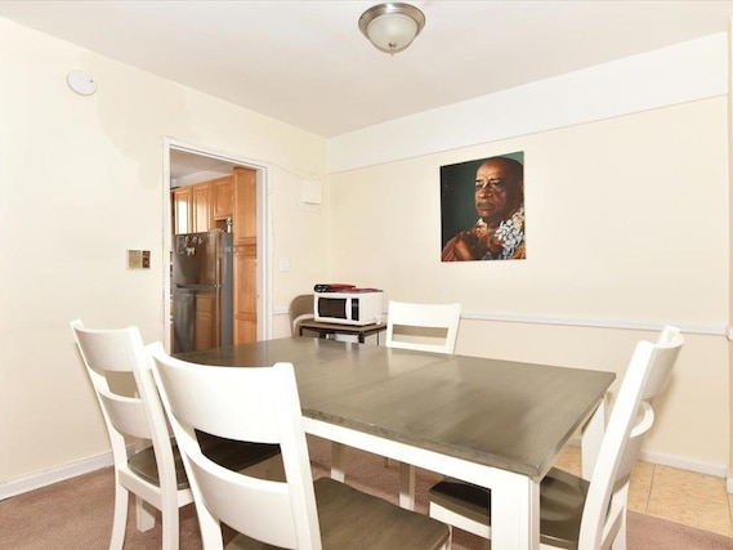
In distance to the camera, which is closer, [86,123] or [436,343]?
[86,123]

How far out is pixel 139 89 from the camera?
2746mm

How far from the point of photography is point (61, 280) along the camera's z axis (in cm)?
242

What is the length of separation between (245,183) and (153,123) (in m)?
1.16

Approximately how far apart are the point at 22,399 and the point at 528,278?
10.1 feet

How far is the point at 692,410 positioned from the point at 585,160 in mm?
1615

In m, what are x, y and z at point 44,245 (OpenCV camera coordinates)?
(-1.74, -0.16, 2.36)

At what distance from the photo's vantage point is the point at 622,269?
2.55m

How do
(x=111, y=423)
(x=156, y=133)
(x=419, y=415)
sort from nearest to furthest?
(x=419, y=415) < (x=111, y=423) < (x=156, y=133)

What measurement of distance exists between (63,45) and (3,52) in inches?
11.6

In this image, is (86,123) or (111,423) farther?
(86,123)

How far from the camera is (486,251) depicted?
3.09 m

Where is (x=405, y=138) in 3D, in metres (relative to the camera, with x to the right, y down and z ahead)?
(0.33, -1.14, 3.52)

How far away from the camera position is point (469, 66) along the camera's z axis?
266cm

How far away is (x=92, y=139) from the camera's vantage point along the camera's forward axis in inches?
100.0

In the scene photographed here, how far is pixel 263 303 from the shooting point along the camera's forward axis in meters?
3.52

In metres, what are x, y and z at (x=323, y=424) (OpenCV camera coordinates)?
(-0.11, 0.39, 1.12)

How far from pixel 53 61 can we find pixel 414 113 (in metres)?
2.37

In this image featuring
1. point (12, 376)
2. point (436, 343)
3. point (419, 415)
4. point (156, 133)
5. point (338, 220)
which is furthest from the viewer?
point (338, 220)

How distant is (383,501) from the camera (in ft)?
3.86

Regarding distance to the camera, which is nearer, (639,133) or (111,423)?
(111,423)

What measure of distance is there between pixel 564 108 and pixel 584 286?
1180mm

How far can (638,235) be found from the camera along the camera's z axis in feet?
8.19
